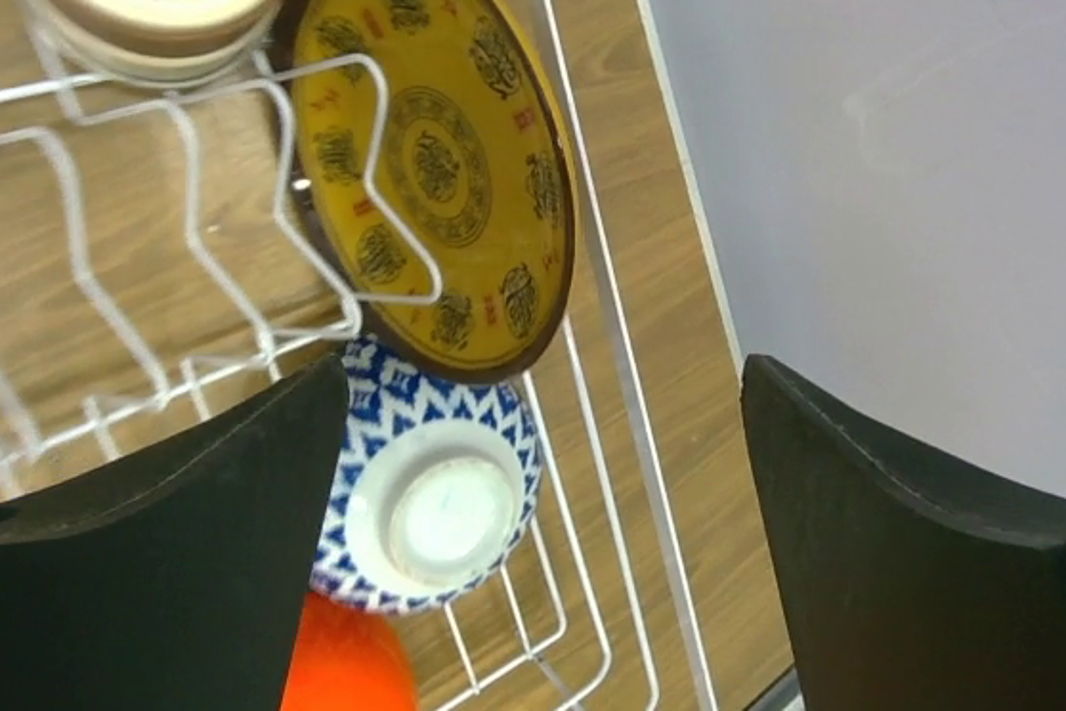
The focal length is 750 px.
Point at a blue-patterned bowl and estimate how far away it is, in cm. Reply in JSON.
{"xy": [434, 499], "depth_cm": 26.5}
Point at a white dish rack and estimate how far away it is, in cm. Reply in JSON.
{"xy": [8, 452], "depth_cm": 26.3}
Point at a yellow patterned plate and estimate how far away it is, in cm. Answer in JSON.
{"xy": [476, 157], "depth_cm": 23.7}
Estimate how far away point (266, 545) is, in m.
0.11
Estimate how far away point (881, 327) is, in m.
0.38
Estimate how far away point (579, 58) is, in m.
0.36
